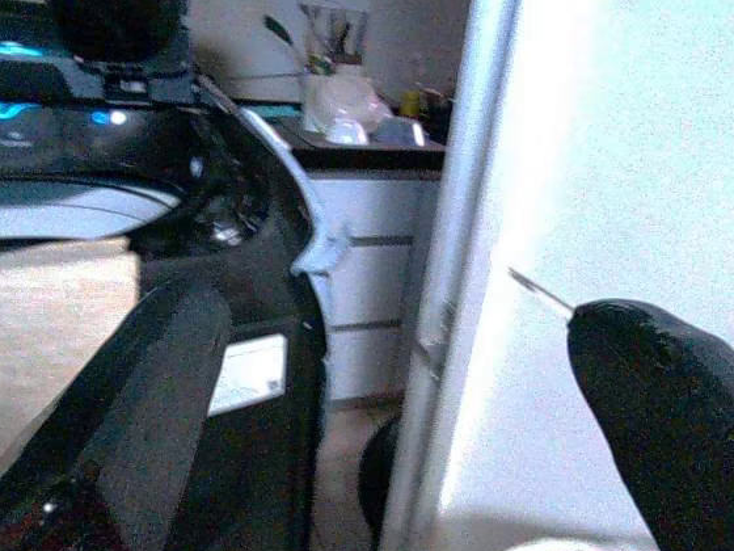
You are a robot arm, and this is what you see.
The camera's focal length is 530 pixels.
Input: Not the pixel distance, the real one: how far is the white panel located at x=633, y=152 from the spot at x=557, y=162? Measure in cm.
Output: roughly 4.4 cm
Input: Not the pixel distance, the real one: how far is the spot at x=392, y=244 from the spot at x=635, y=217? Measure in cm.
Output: roughly 74.4 cm
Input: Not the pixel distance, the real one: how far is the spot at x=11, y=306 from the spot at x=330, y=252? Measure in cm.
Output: roughly 21.2 cm
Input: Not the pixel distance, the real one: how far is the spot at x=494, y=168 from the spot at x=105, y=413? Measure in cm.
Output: roughly 29.4 cm
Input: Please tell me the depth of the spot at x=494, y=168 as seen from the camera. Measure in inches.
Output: The spot at x=494, y=168 sits about 12.8 in away.
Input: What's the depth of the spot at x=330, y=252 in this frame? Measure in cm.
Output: Approximately 40.7 cm.
